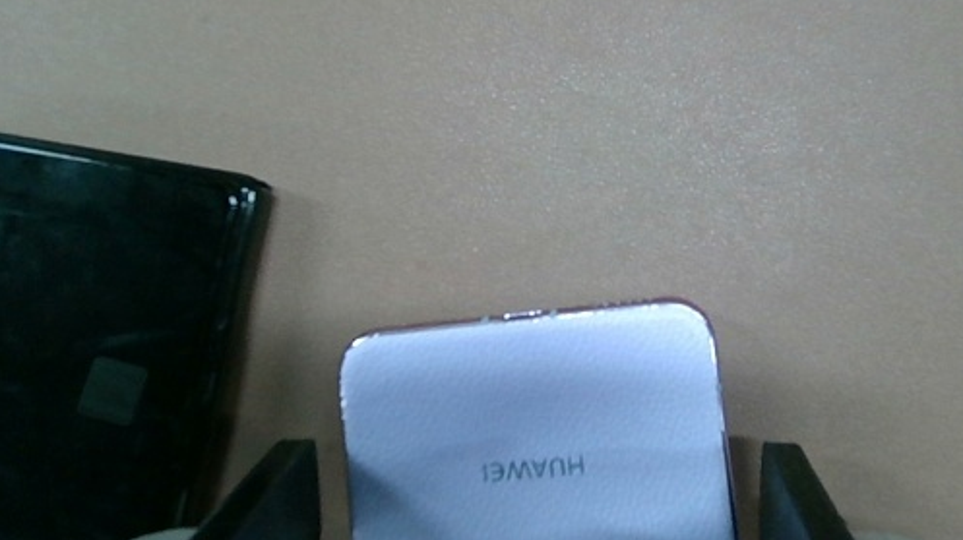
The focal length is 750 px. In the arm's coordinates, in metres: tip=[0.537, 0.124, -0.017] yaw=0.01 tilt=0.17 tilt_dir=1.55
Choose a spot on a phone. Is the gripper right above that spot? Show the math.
Phone: pixel (531, 459)
Going straight down, the gripper lands at: (540, 460)
Gap right in the image ≈ -0.001 m
Gap up in the image ≈ 0.007 m
Image right, in the arm's axes = (cos(yaw), sin(yaw)) = (cos(0.01), sin(0.01)) = (1.000, 0.010)
Image up, in the arm's axes = (-sin(yaw), cos(yaw)) = (-0.010, 1.000)
Move = gap right * image right + gap up * image up = -0.001 * (1.000, 0.010) + 0.007 * (-0.010, 1.000) = (-0.001, 0.007) m
Target = tip + move = (0.537, 0.124) + (-0.001, 0.007) = (0.536, 0.131) m
Distance to move = sqrt((-0.001)^2 + 0.007^2) = 0.007 m
Lined up (within 0.02 m)? 0.007 < 0.02, so yes
